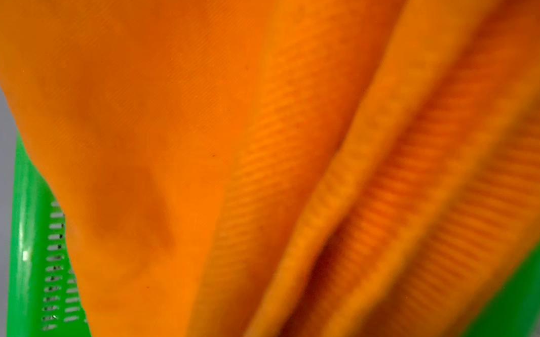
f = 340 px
Operator: dist pixel <149, 211> to pixel <69, 8>? Use mm.
Robot: roughly 83 mm
Operator: How far does the camera sit from pixel <69, 8>? Use mm.
Robot: roughly 144 mm
Operator: In this picture, how far from the camera is pixel <149, 79>? Use mm.
Robot: roughly 150 mm
Operator: Which of pixel <164, 308> and pixel <189, 110> is at the greater distance from the camera?
Robot: pixel <164, 308>
Operator: Let me know the depth of pixel <150, 289>. Use mm.
Robot: roughly 199 mm
Operator: If I'm looking through this camera, how far away is pixel <149, 211>? Use mm.
Robot: roughly 177 mm
Operator: Say how far pixel <69, 217> is from pixel <164, 308>. Use mm.
Robot: roughly 66 mm
